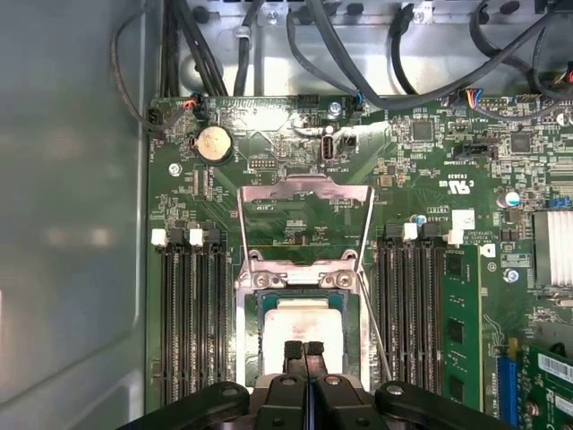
**Which is at a greater distance from the camera, the point at column 115, row 234 or the point at column 181, row 267?**
the point at column 181, row 267

**The coin battery at column 212, row 143 to the point at column 379, row 368, how far? I need it in cm.**
~15.9 centimetres

**If I'm looking through this camera, how far away is the coin battery at column 212, row 143? I need it in cm.**
Maybe 20.4 centimetres.

**For the log: distance between the thin metal lever at column 376, row 322 and the point at column 262, row 253? I need it in cm.**
My estimate is 7.6 centimetres.

**What's the camera depth reading for the thin metal lever at column 376, row 322? I need it in cm.**
Roughly 20.1 centimetres.

**How far into the scene is the point at column 427, row 60, counting from the camera? I need it in cm.**
About 22.5 centimetres from the camera.

